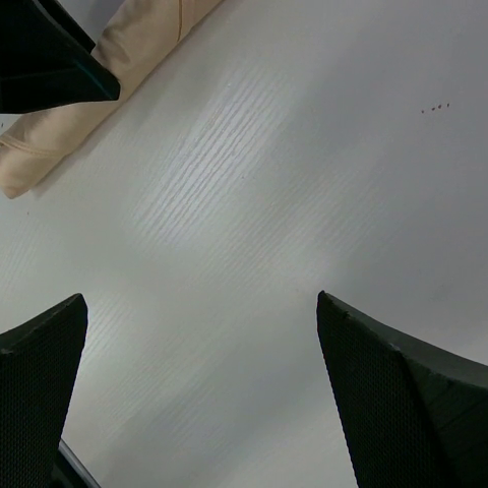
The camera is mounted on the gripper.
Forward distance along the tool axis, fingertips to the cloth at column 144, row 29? 181 mm
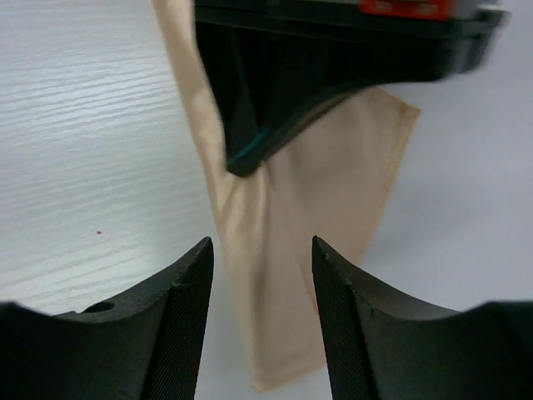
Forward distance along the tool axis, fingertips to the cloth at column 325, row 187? 67 mm
